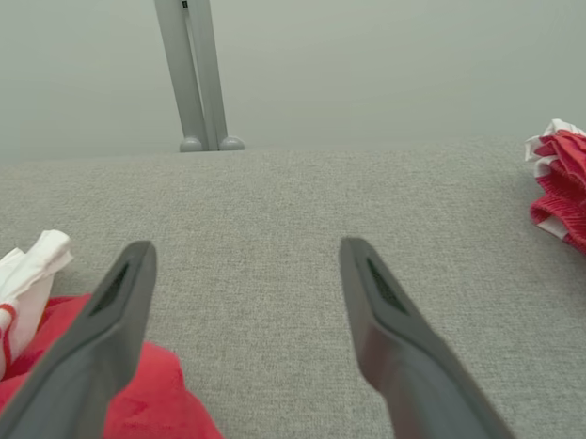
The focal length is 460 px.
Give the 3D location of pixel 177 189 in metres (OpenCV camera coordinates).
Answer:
(-0.095, -0.025, 0.376)

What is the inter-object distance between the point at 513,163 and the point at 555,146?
82 mm

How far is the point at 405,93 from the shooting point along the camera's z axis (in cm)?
68.9

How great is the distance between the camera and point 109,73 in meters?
0.69

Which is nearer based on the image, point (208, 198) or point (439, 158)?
point (208, 198)

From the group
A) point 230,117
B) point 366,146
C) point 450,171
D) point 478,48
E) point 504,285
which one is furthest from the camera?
point 230,117

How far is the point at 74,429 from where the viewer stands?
0.06m

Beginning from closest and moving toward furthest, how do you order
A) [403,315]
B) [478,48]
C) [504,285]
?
[403,315] < [504,285] < [478,48]

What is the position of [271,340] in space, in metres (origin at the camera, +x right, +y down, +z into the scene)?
(-0.011, 0.064, 0.247)

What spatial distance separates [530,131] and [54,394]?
30.29 inches

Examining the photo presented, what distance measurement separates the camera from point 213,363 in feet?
0.77

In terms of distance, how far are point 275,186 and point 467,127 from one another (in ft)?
1.46

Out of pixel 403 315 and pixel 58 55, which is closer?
pixel 403 315

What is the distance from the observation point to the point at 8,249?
31.6 cm

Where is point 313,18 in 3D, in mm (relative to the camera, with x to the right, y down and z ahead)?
(28, -270, 631)

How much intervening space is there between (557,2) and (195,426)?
681 mm

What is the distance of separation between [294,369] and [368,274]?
0.15m

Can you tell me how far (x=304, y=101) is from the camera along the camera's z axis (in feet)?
2.30

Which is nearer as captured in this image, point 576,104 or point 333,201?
point 333,201

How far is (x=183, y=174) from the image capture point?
1.323 ft

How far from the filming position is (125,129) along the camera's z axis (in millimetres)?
743

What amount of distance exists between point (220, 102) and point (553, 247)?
0.52 meters

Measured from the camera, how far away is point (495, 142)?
42.5 cm
